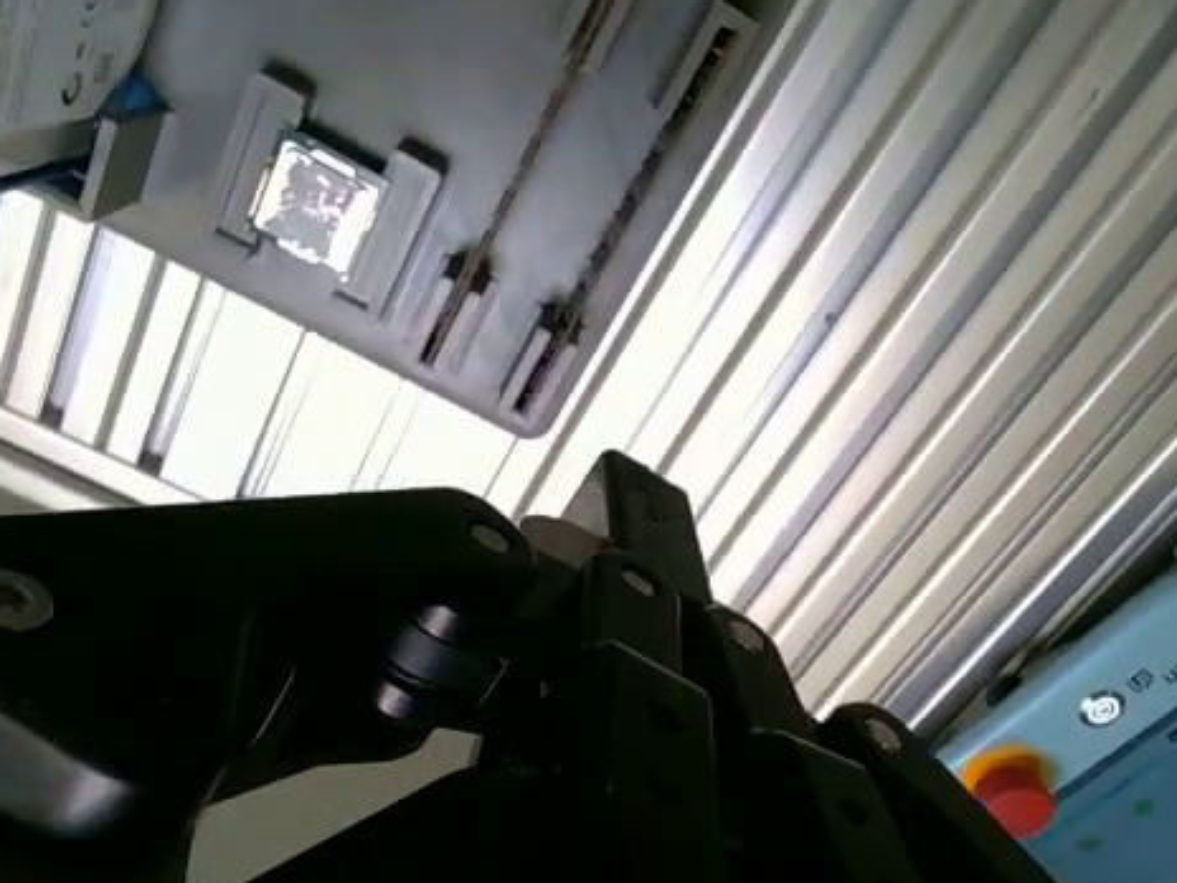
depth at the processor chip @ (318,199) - 0.322 m
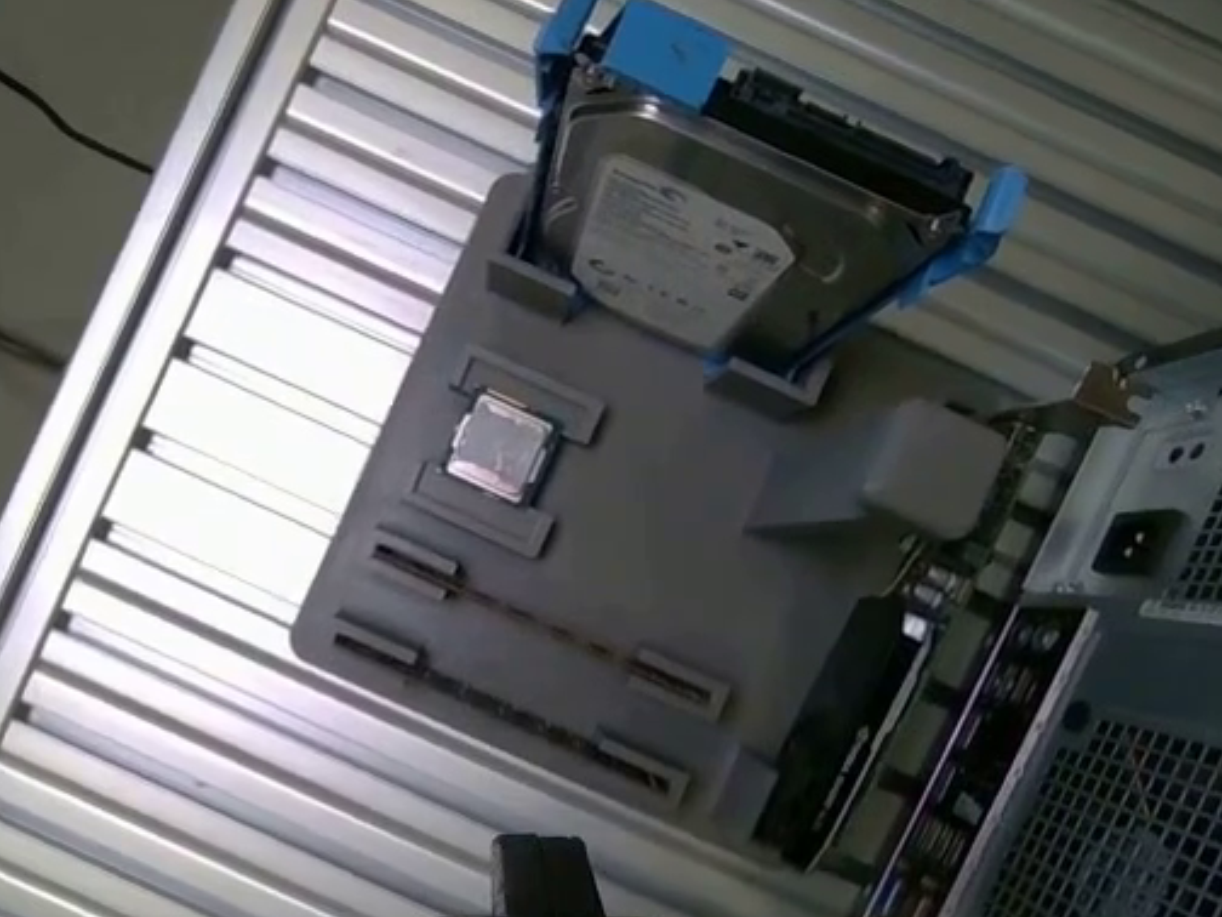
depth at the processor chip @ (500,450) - 0.359 m
